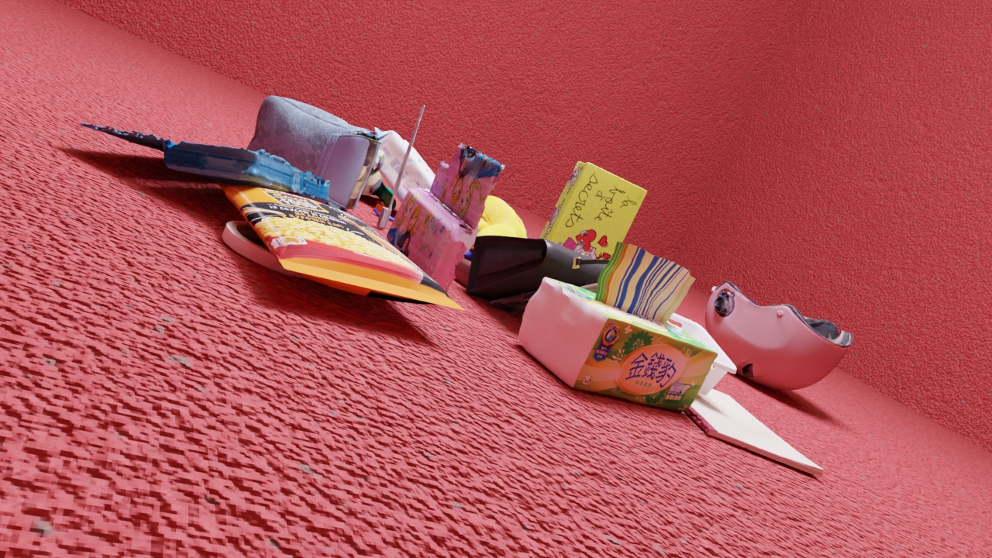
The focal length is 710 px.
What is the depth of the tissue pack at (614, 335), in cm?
73.2
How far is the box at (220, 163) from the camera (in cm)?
74.7
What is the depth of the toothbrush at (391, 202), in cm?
98.5
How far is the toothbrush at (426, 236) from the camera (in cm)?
110.0
